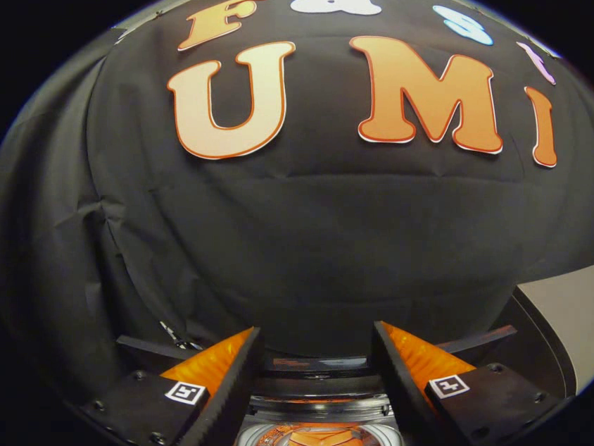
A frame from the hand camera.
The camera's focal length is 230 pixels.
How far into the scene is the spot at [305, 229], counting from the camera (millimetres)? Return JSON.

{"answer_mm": 511}

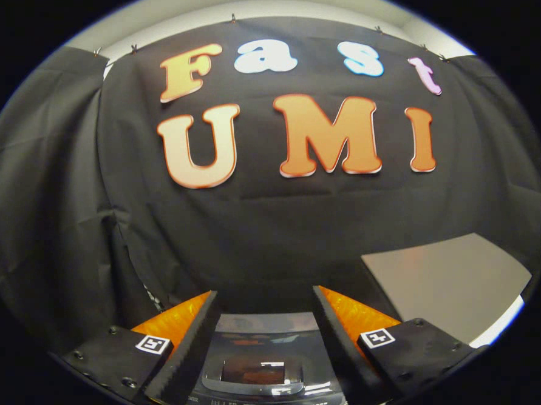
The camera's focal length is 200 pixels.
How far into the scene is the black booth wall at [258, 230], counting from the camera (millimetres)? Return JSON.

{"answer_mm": 692}

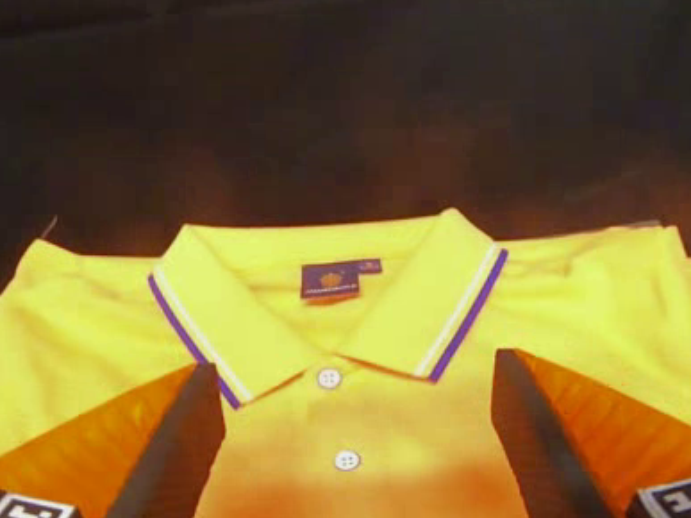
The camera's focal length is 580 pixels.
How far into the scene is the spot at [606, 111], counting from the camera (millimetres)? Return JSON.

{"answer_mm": 672}

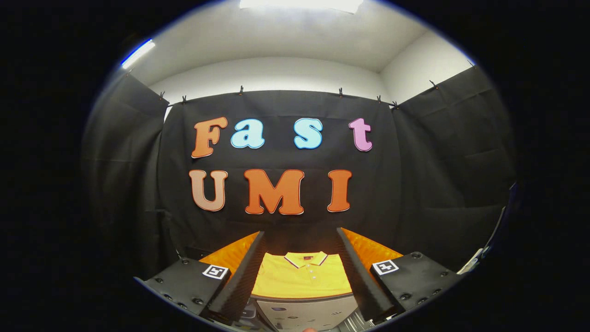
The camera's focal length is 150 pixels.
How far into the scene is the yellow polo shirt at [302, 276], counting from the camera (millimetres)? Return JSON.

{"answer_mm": 389}

